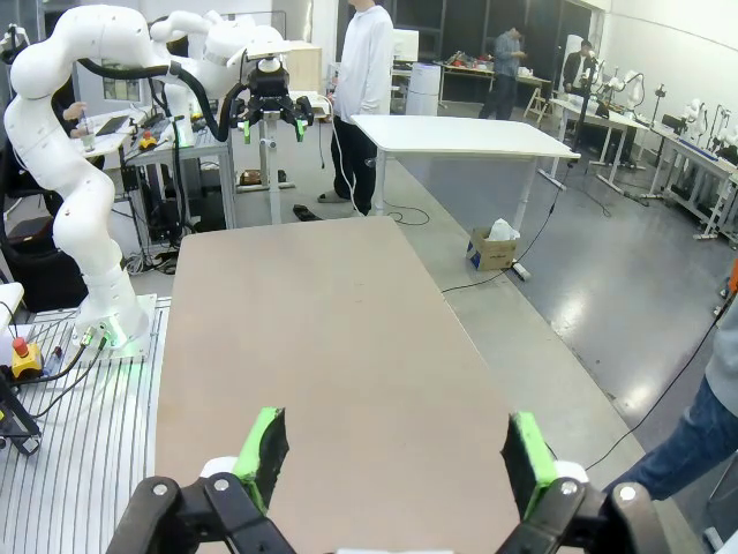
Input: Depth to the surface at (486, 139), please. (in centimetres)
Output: about 185.5 cm
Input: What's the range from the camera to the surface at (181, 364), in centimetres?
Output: about 76.4 cm
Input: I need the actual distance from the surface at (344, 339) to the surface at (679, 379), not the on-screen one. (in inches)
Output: about 71.1 in
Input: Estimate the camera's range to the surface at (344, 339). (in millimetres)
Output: about 780 mm
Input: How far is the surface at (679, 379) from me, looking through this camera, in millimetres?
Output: about 1592 mm
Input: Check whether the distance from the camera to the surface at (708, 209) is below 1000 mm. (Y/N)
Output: N
